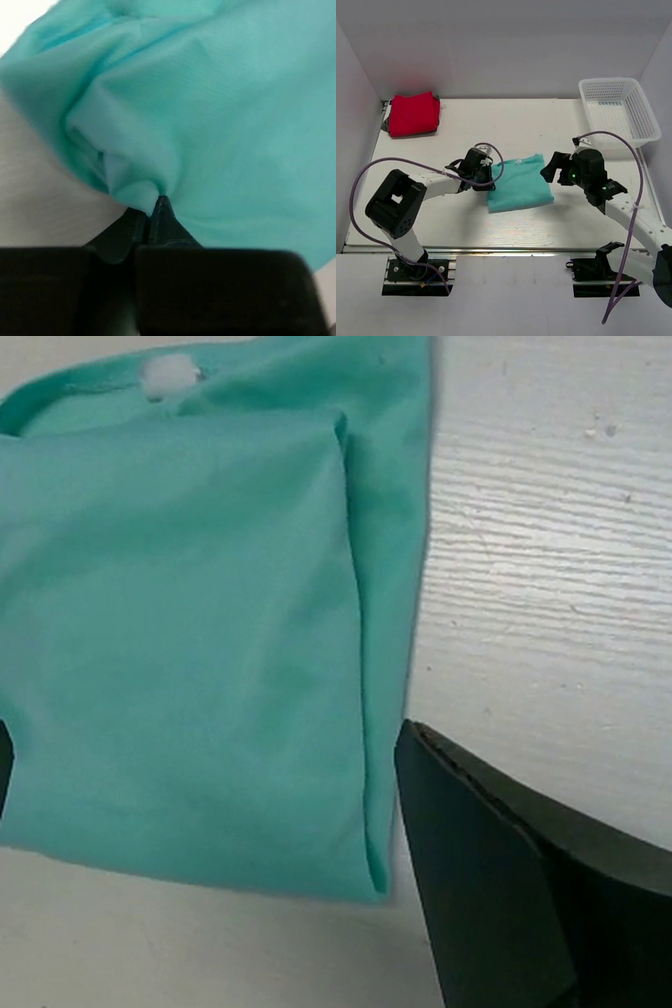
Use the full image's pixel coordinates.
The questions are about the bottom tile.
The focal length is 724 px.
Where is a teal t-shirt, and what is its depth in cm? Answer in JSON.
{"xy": [179, 615], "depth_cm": 26.6}
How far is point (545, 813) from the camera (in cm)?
9.6
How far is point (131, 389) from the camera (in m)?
0.308
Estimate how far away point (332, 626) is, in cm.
25.4
